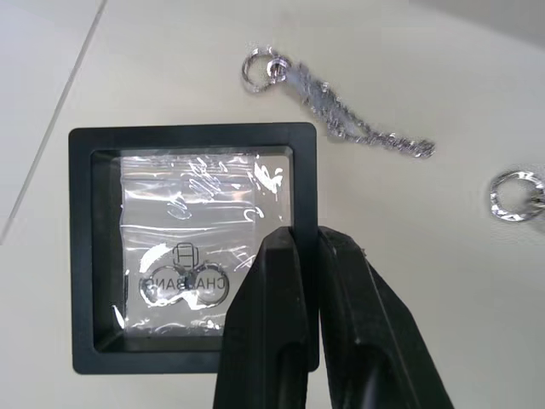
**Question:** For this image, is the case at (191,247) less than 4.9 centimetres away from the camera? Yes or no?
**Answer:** no

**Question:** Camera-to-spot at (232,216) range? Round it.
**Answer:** 10 centimetres

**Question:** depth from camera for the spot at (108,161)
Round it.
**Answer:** 10 centimetres

